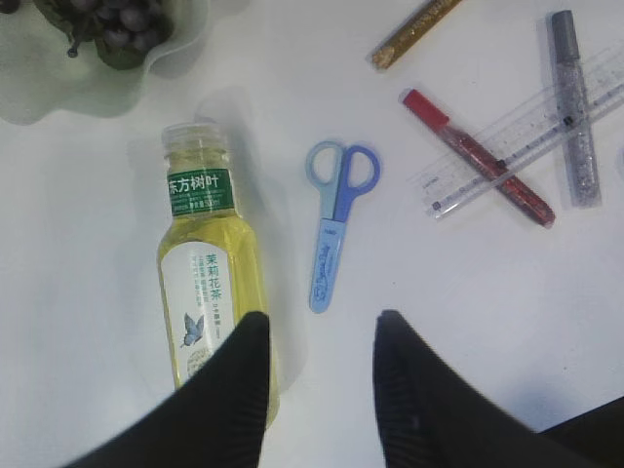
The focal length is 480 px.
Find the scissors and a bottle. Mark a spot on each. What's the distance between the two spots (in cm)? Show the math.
Scissors: pixel (338, 195), depth ~ 34.4 cm
Bottle: pixel (209, 265), depth ~ 29.9 cm
Offset in the image plane ~ 9.5 cm
Depth offset = 34.4 - 29.9 = 4.5 cm
Straight-line distance = sqrt(offset in the image plane**2 + depth offset**2) = sqrt(9.5**2 + 4.5**2) = 10.5 cm
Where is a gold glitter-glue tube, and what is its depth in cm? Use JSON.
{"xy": [425, 19], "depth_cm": 32.9}
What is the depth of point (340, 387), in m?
0.354
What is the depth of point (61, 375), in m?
0.382
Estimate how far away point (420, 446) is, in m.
0.075
